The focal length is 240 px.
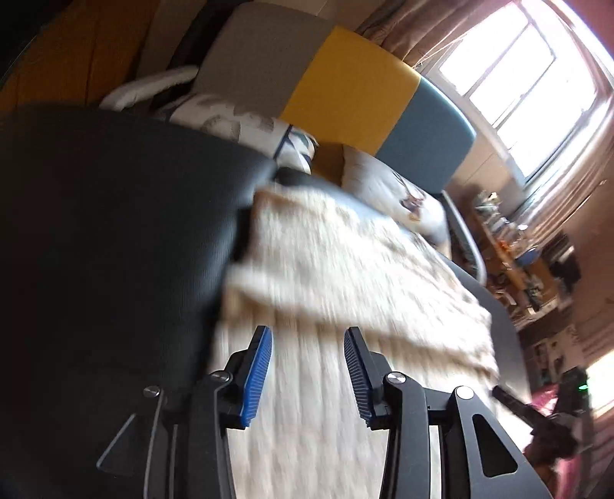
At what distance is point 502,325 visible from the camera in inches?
18.45

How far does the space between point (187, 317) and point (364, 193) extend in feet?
2.06

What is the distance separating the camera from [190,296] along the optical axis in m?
0.17

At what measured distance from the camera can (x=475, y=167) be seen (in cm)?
101.1

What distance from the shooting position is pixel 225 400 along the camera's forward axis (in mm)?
71

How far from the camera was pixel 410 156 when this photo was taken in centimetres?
79.4

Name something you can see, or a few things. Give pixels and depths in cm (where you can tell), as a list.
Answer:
- cluttered shelf (510, 238)
- bright window (518, 85)
- dark bedsheet (115, 211): 16.7 cm
- cream knitted garment (338, 261): 22.7 cm

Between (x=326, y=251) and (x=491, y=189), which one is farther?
(x=491, y=189)

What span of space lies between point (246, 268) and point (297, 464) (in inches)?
6.03

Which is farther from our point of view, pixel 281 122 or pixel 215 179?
pixel 281 122

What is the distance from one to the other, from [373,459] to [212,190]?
1.040 ft

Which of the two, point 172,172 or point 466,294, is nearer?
point 172,172

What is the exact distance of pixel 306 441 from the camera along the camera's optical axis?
0.13m

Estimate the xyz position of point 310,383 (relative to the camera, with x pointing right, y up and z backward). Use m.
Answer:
(0.002, -0.085, -0.154)

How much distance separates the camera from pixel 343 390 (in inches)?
6.44

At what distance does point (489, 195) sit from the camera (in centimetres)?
111.0

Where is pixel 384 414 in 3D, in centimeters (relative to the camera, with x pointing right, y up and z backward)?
(2.7, -5.2, -6.7)

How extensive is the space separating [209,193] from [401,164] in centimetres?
82.0
